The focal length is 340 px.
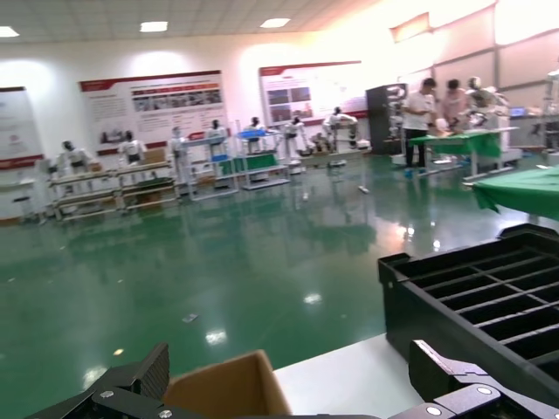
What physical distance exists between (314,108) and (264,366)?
7413 millimetres

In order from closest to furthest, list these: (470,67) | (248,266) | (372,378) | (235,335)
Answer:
(372,378)
(235,335)
(248,266)
(470,67)

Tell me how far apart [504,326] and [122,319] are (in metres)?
2.588

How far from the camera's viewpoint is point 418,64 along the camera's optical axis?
7157 mm

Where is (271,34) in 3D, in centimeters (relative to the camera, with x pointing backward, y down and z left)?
(-707.1, -359.7, 12.3)

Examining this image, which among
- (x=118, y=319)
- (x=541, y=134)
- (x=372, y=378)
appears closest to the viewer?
(x=372, y=378)

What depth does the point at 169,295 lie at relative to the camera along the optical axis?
9.070 ft

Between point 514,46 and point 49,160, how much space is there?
8026 millimetres

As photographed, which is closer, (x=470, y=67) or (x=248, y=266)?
(x=248, y=266)

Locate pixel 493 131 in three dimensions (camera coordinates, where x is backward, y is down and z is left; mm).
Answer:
(-4841, -1091, -3079)

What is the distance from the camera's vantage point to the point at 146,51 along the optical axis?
253.37 inches

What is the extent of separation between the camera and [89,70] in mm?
6182

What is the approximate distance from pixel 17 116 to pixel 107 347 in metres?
5.408

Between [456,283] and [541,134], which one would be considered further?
[541,134]

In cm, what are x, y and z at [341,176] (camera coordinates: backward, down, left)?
(-643.5, -58.2, -121.4)

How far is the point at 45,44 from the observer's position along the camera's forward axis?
5.886 meters

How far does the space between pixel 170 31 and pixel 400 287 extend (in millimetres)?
7059

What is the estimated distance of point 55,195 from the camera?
5.821 m

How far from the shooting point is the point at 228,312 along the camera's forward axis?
240.7cm

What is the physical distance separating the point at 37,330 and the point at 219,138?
14.342 feet

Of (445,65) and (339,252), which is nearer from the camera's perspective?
(339,252)

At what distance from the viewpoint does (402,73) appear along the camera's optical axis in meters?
7.600

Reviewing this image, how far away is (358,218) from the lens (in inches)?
158.85
